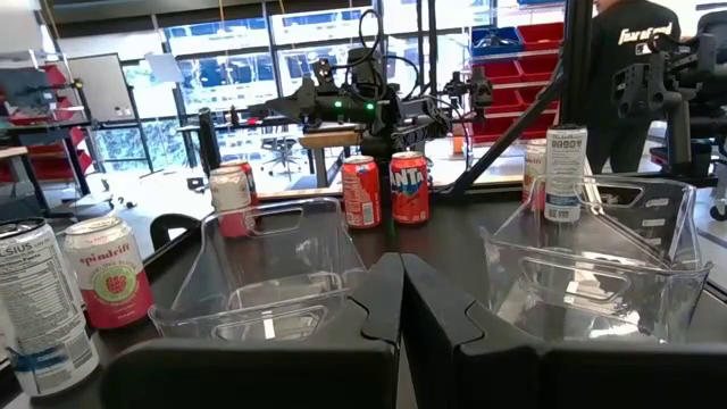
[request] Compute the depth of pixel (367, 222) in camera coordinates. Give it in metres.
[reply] Depth: 0.646 m.
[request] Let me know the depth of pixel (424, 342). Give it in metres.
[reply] Roughly 0.078 m.
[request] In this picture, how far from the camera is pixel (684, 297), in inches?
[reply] It's 10.8 in away.
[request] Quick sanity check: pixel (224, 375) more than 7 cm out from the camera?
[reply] no
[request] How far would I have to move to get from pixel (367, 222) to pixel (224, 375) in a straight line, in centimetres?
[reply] Approximately 61.1 cm.
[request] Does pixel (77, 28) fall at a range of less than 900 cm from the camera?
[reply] yes
